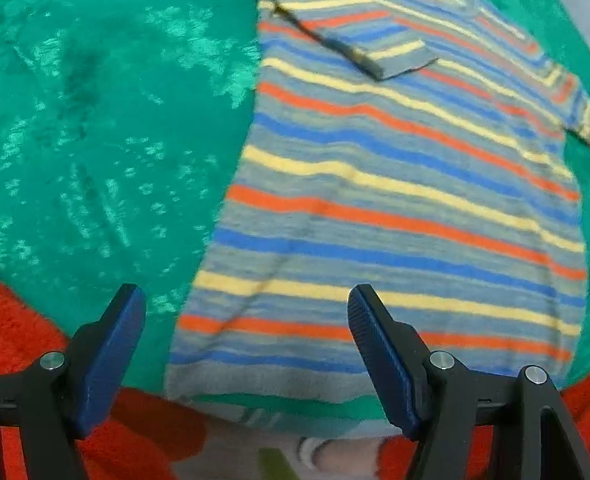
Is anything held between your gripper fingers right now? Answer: No, nothing is held
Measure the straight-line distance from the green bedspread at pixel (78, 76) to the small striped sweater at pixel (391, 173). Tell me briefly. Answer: My estimate is 24.8cm.
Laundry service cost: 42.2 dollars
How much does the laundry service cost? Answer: The laundry service costs 42.2 dollars.
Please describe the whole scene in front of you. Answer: A grey top with blue, orange and yellow stripes is spread out on a shiny green cloth with a pale floral pattern. Red fuzzy material shows along the lower edges of the view. Dark gripper fingers with blue pads reach in from the bottom.
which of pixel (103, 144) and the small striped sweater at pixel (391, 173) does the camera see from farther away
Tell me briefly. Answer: My answer is the small striped sweater at pixel (391, 173).
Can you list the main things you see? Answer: Striped top, green floral cloth, red fuzzy material, gripper fingers
